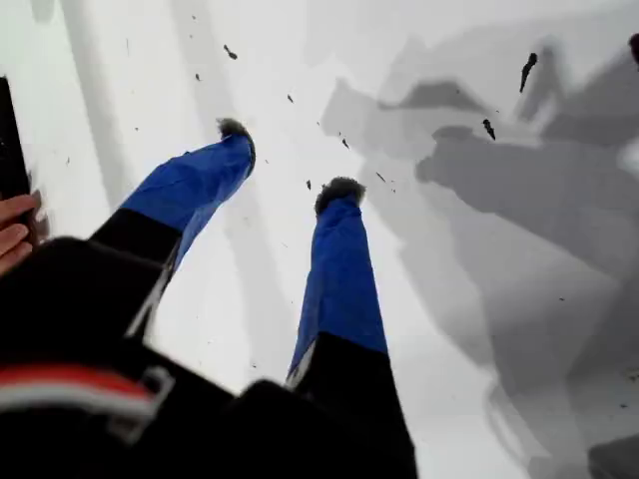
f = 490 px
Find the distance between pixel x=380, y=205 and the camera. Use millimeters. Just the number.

143

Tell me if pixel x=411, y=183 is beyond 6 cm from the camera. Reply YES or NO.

YES

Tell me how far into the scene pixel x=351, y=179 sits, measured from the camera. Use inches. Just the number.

5.8

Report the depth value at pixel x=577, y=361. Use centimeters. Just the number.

12.0

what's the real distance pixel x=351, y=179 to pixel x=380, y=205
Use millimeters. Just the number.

12

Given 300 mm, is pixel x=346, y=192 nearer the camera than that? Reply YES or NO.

YES

